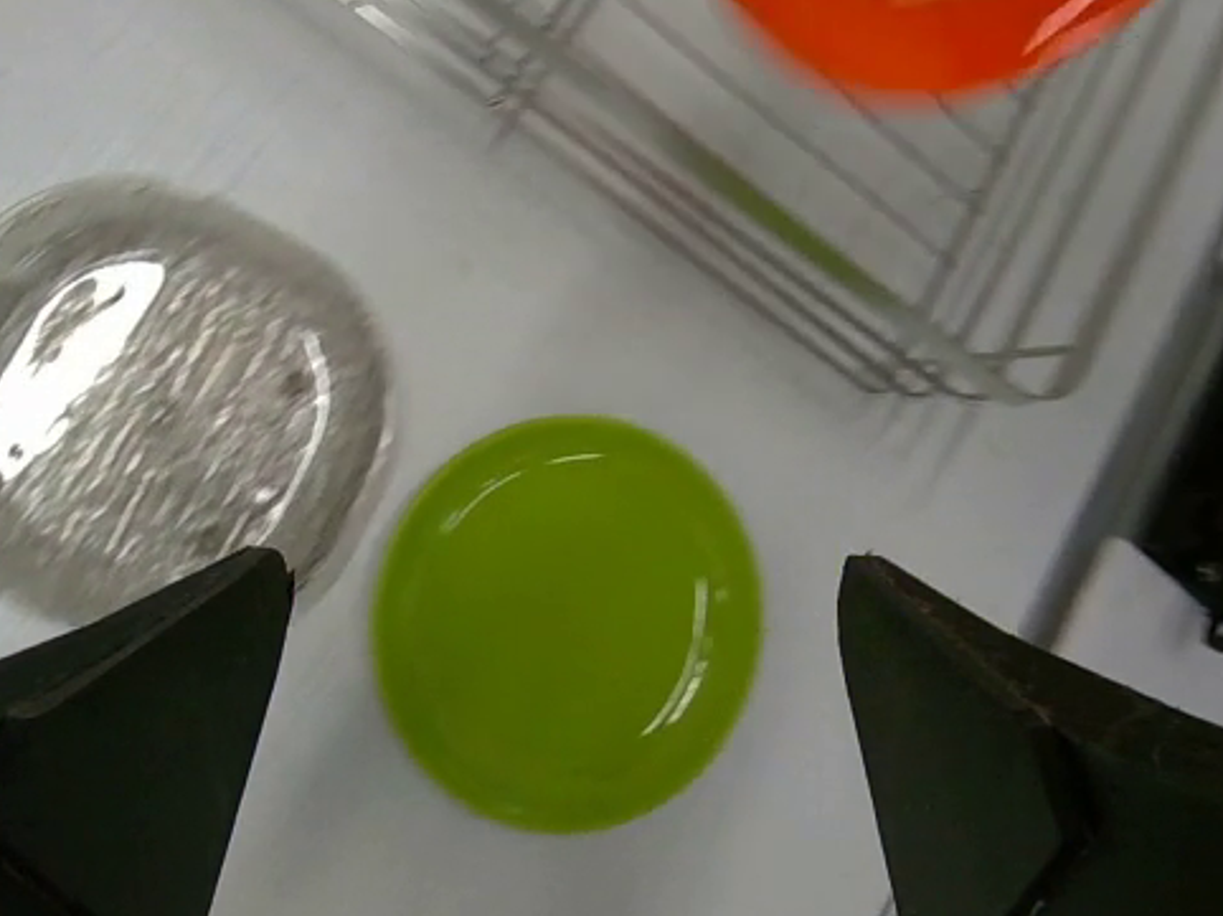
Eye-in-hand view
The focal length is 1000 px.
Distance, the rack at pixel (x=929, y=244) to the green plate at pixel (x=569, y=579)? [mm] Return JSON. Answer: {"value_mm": 230}
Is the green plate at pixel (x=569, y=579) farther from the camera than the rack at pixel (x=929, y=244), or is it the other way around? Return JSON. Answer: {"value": "rack"}
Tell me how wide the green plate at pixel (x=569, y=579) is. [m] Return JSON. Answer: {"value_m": 0.149}
